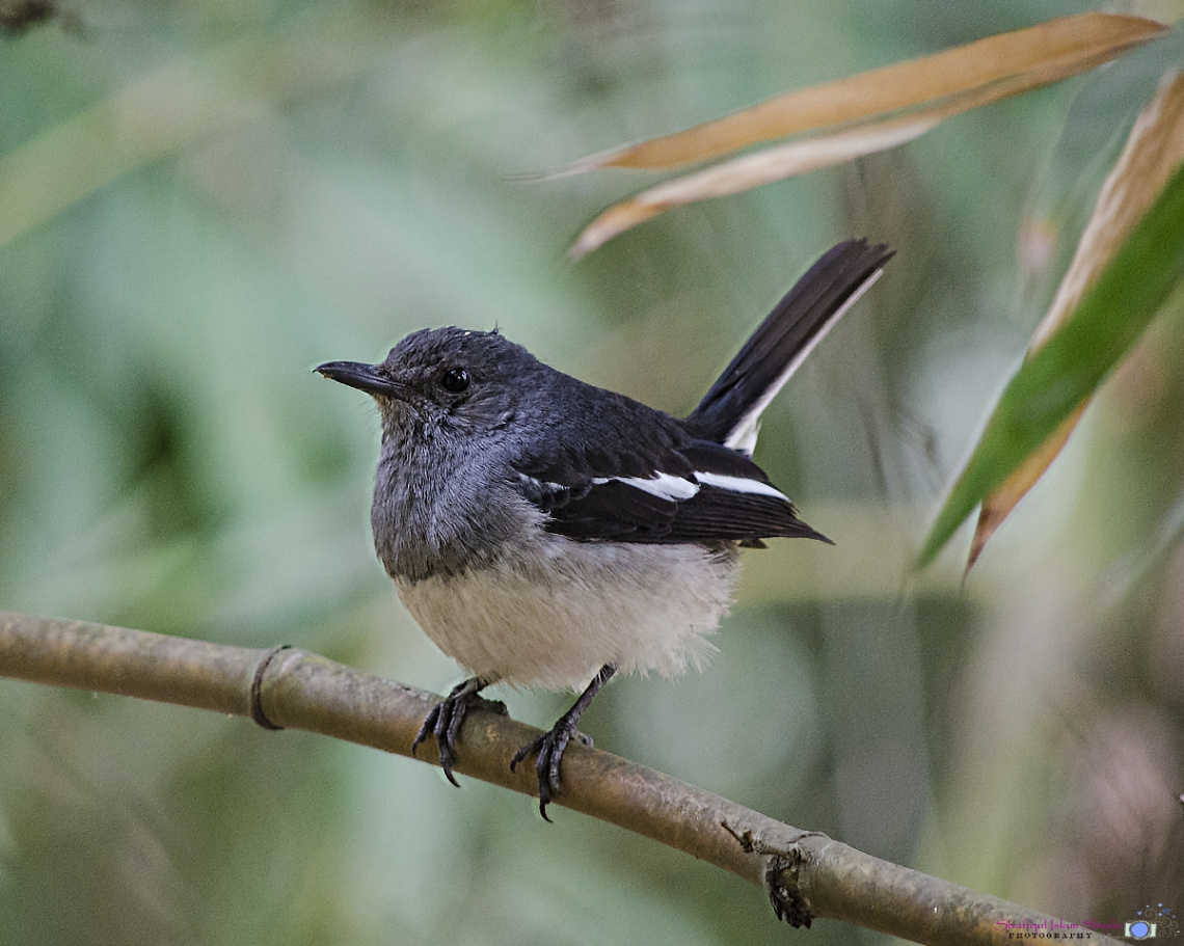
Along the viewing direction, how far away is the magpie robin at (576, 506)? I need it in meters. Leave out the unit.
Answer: 0.436
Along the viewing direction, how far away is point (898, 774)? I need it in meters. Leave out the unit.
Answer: 0.534
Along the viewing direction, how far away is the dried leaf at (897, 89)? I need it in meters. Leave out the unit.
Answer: 0.402
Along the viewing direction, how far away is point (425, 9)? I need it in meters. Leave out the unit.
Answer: 0.590
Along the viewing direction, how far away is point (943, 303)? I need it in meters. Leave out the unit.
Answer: 0.556
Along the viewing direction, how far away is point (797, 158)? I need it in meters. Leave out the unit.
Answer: 0.413
